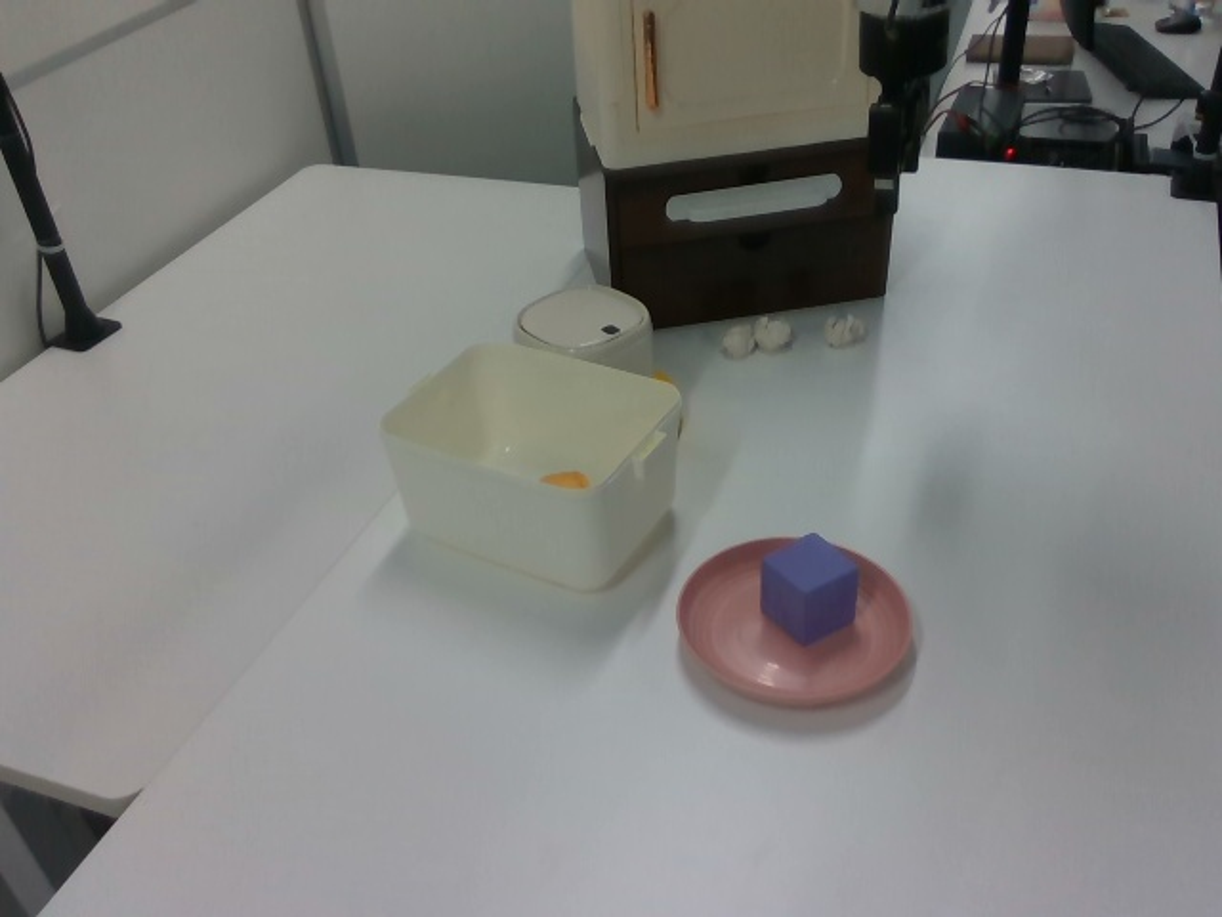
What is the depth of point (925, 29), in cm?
96.7
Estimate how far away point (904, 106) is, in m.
1.00
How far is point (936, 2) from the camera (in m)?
0.95
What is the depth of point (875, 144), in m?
1.00
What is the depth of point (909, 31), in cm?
96.6
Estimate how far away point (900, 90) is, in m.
1.00
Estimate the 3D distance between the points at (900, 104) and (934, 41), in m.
0.06
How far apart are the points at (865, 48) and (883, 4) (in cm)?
4.7
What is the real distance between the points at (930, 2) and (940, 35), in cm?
3.8
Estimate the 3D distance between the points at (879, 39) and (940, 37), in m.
0.05
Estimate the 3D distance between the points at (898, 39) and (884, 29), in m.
0.01
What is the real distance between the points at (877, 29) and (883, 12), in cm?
2.0
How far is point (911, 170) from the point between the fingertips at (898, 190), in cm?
4.3
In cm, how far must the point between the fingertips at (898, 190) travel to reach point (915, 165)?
4.4
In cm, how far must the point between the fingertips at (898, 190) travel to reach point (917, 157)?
4.6
